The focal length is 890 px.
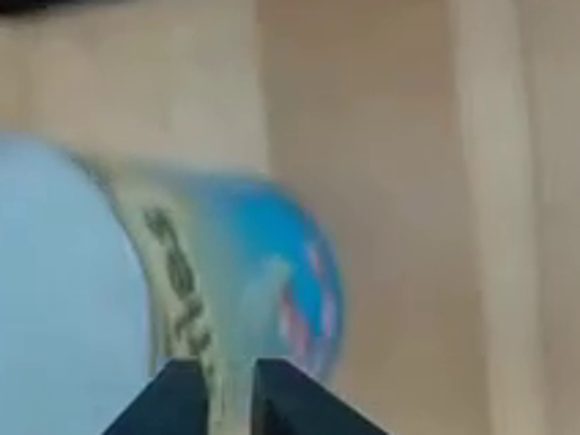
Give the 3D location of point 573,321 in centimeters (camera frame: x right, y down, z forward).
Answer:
(6.0, 2.3, 20.3)

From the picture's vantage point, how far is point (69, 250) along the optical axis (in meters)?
0.139

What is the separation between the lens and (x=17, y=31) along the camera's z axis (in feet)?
0.839

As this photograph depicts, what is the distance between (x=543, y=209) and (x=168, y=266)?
0.328 ft

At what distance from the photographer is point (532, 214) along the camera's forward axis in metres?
0.207

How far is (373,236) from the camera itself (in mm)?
219

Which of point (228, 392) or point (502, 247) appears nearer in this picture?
point (228, 392)

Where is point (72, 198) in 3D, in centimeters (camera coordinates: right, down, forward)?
(-3.5, -0.3, 13.8)

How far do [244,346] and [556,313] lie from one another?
3.08 inches

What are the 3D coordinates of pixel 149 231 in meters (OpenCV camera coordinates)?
(-0.023, 0.002, 0.140)

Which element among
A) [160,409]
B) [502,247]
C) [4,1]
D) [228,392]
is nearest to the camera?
[160,409]

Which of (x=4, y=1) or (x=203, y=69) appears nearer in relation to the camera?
(x=203, y=69)

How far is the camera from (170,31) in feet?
0.783

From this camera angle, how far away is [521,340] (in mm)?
207

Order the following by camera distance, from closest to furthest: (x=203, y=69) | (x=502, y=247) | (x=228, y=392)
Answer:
1. (x=228, y=392)
2. (x=502, y=247)
3. (x=203, y=69)

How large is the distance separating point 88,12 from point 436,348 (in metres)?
0.132

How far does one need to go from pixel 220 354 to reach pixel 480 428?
0.272 feet

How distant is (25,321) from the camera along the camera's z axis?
5.59 inches

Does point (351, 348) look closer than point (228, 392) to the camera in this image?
No

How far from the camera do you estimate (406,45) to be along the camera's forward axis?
0.713 feet

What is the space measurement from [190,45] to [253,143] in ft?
0.107

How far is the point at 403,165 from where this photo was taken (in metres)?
0.217
